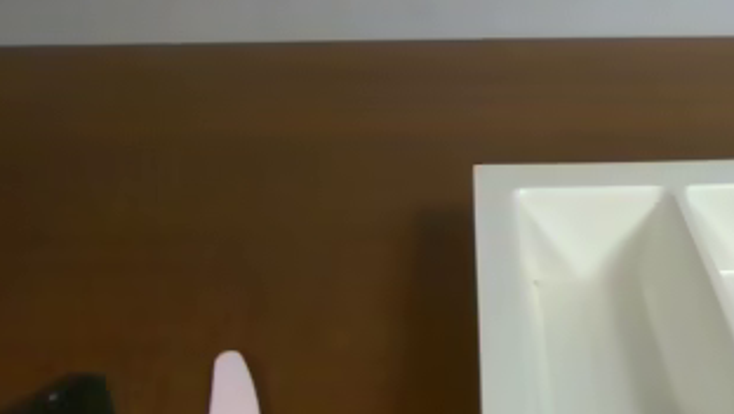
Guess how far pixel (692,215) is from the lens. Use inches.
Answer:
That's 12.7 inches.
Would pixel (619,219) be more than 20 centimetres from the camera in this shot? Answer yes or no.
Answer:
Yes.
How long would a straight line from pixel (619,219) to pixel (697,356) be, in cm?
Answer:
Approximately 7.8 centimetres.
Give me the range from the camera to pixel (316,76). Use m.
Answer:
It's 0.573 metres away.
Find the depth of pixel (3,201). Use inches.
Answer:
The camera is 18.6 inches from pixel (3,201).
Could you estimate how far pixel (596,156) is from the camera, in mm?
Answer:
Approximately 450 millimetres.
